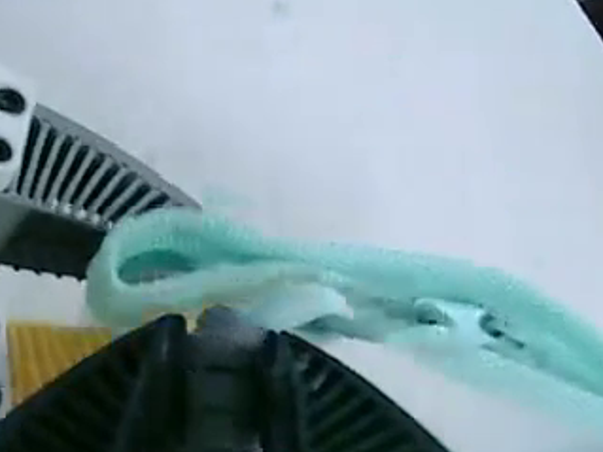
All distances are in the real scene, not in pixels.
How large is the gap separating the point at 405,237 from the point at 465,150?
71mm

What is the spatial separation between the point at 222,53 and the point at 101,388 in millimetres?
334

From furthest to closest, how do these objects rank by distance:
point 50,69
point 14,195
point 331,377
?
point 50,69 → point 14,195 → point 331,377

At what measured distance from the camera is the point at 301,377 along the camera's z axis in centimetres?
12.3

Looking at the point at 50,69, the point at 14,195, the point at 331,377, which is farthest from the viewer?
the point at 50,69

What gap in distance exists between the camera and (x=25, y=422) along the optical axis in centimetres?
10.6

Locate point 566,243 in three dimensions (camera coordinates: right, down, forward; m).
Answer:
(0.139, 0.009, 0.460)

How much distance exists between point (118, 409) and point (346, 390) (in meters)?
0.032

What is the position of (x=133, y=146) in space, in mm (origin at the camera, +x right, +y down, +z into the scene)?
(-77, -36, 385)

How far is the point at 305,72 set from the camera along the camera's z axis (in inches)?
17.48

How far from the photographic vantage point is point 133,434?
109 mm

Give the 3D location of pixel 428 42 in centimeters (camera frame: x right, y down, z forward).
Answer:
(7.2, -10.4, 48.7)

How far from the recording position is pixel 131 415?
10.9 cm

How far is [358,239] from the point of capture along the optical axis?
412 millimetres

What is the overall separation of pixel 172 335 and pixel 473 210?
334 mm

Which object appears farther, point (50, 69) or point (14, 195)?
point (50, 69)

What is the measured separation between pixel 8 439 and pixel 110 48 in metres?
0.327

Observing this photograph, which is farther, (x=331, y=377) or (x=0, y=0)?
(x=0, y=0)

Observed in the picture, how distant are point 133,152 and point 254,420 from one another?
26.5 cm

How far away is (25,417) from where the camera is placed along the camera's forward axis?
0.351ft

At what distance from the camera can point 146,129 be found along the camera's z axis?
1.288ft

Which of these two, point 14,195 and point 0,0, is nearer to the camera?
point 14,195

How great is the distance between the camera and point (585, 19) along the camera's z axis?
1.791 feet
